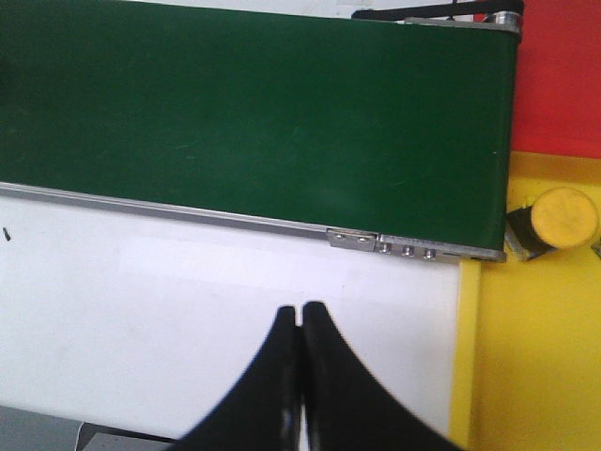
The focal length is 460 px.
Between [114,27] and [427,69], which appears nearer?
[427,69]

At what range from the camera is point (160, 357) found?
1.196 feet

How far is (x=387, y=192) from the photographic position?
301 millimetres

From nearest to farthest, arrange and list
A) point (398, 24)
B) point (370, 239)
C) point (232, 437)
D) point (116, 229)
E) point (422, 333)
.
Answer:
point (232, 437), point (370, 239), point (398, 24), point (422, 333), point (116, 229)

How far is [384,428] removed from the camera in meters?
0.064

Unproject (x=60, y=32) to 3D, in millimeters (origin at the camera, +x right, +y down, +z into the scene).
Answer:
(-177, -136, 348)

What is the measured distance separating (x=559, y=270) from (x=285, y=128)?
227 millimetres

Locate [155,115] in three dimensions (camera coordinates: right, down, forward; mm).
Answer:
(-100, -70, 328)

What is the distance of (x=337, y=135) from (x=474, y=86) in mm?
96

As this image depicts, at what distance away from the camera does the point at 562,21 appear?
1.253 feet

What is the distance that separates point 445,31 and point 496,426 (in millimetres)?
278

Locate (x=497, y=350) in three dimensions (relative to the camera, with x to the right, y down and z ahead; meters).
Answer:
(0.145, 0.099, 0.339)

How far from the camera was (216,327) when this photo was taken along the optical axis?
365 millimetres

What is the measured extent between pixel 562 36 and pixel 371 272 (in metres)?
0.247

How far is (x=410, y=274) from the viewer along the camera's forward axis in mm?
358

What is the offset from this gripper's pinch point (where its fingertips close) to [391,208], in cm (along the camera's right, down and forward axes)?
(5.7, -3.6, 18.3)

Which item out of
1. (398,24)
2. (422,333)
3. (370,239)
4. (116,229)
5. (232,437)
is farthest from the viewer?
(116,229)

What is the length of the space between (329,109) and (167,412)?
0.842 feet

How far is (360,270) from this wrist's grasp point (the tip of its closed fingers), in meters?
0.251

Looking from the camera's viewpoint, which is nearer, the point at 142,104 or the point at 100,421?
the point at 142,104

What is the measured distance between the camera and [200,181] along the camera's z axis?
31.5 cm

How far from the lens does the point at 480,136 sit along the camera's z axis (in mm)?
303

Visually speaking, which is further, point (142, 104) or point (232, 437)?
point (142, 104)

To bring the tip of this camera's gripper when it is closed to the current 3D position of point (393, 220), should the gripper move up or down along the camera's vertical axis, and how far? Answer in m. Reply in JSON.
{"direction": "up", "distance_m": 0.028}

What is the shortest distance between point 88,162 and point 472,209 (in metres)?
0.261

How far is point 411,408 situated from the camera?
34.0 centimetres

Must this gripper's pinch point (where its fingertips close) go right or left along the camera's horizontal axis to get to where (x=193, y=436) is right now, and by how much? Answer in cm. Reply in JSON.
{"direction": "left", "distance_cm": 1.7}
